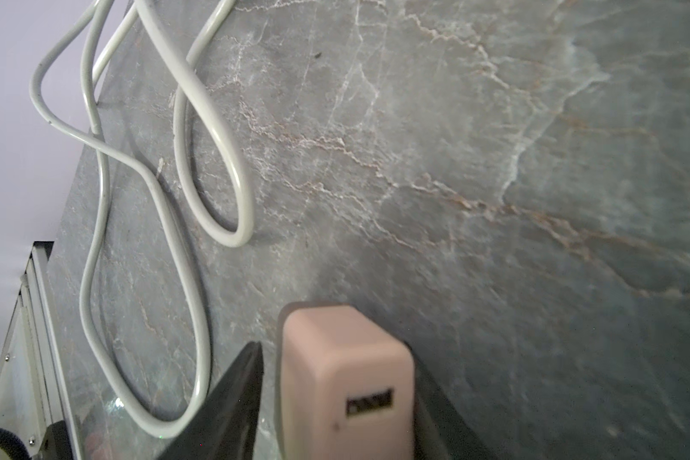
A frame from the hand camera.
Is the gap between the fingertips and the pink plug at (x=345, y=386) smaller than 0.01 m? No.
